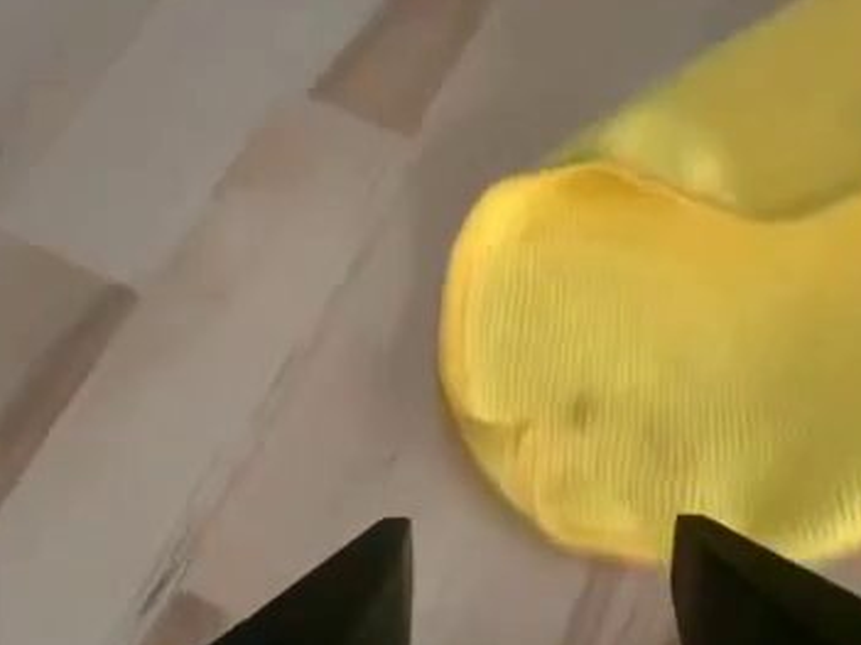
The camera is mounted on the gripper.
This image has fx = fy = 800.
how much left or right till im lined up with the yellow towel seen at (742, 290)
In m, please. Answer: Right: 0.056 m.
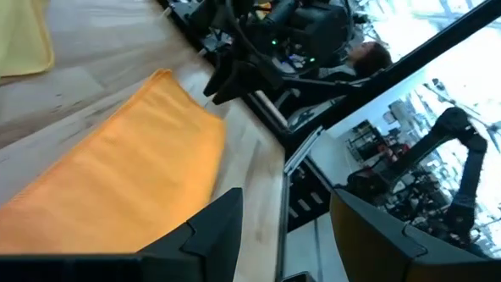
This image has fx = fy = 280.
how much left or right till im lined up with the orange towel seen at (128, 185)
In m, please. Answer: Left: 0.149 m.
